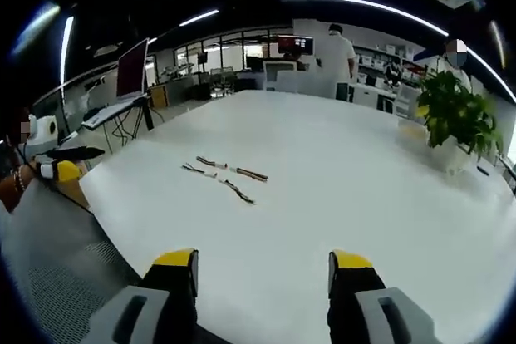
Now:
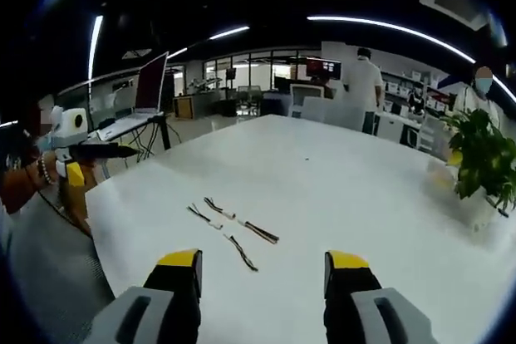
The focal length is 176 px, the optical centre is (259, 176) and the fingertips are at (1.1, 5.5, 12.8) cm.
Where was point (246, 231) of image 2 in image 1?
[238, 175]
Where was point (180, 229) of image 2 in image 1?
[177, 186]
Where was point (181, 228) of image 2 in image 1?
[178, 185]
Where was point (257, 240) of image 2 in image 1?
[249, 180]
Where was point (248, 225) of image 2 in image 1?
[240, 170]
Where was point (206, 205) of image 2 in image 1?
[199, 162]
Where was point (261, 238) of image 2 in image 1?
[252, 178]
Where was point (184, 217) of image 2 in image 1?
[180, 174]
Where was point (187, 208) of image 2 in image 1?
[181, 167]
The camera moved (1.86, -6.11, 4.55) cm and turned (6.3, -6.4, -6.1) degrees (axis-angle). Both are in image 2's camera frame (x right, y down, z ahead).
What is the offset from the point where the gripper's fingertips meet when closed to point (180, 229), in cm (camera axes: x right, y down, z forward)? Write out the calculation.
In image 1: (177, 186)
Lens distortion: too large to triangulate
Depth by eye: about 28.9 cm
Right of the camera: about -14.4 cm
Down from the camera: about 9.9 cm
Offset = (right, down, depth) - fingertips = (-14.4, 9.9, 28.9) - (1.1, 5.5, 12.8) = (-15.5, 4.4, 16.1) cm
Between the fingers? no
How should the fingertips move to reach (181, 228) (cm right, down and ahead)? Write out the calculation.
In image 1: (178, 185)
Lens distortion: too large to triangulate
Depth by eye: about 29.2 cm
Right of the camera: about -14.4 cm
Down from the camera: about 9.8 cm
Offset = (right, down, depth) - fingertips = (-14.4, 9.8, 29.2) - (1.1, 5.5, 12.8) = (-15.5, 4.3, 16.4) cm
Between the fingers? no
